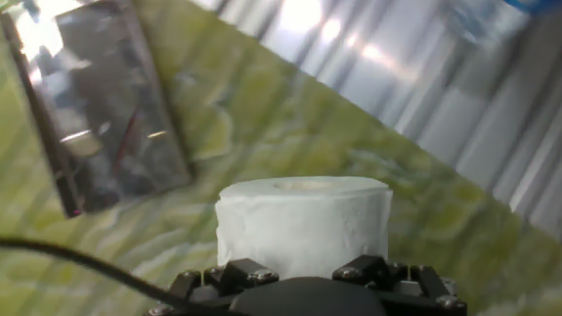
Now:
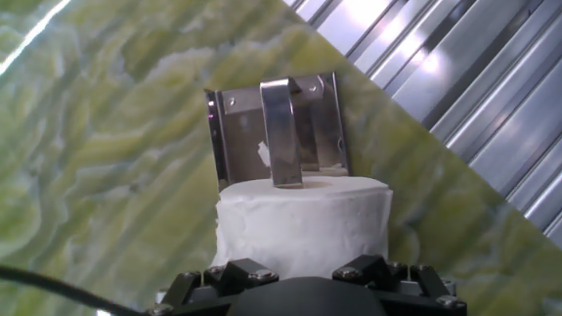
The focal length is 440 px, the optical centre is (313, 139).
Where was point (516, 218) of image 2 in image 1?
[314, 84]
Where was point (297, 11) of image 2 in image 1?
out of view
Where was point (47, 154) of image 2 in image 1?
out of view
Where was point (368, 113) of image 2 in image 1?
[166, 8]
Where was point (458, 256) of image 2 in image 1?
[268, 126]
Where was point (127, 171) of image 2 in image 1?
out of view
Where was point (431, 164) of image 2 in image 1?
[231, 47]
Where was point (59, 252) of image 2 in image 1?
out of view
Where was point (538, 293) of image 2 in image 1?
[342, 146]
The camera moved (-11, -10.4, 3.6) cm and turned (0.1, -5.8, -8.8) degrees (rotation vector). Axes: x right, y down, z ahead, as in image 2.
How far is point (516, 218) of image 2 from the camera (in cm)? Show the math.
Same point in image 1: (314, 84)
Lens distortion: small
With the camera's turn undone = (314, 84) rotated by (-0.1, 5.8, 8.8) degrees = (367, 89)
Parallax in x = 367 - 516 = -149 px
Pixels from centre = 367 - 313 = 54 px
Depth = (focal length * move right - pixels from centre * move ahead) / parallax = (440 * (-11) - 54 * 3.6) / (-149) = (-4840 - 194.4) / (-149) = -5034.4 / (-149) = 33.8 cm
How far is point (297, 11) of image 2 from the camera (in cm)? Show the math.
Same point in image 1: out of view, so can't triangulate
Depth by eye ~ 34.7 cm
